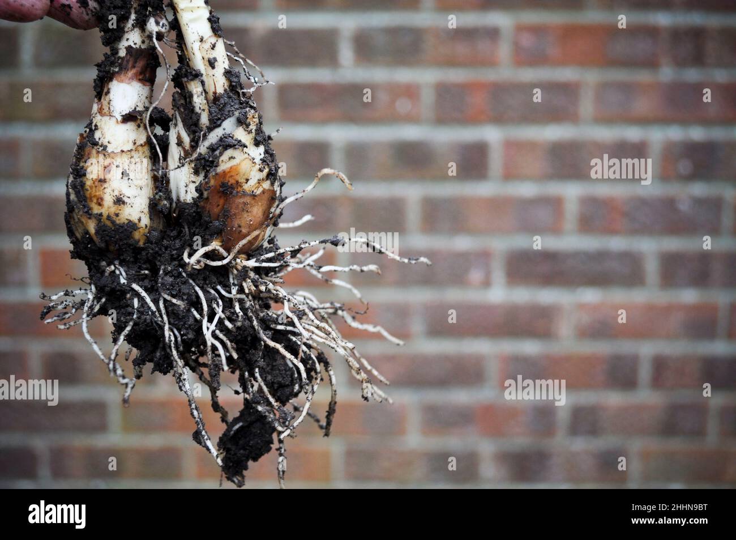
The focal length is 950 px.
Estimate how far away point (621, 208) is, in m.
1.481
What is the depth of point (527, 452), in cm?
152.9
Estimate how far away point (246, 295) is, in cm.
103.9
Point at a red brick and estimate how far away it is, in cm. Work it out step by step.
Pixel: (349, 102)
Edge pixels: (278, 102), (418, 102)
Size in the image = 418 − 278 = 140 px
Actual size ≈ 21.5 cm
Depth = focal length × actual size ÷ size in the image = 950 × 21.5 ÷ 140 = 145.9 cm
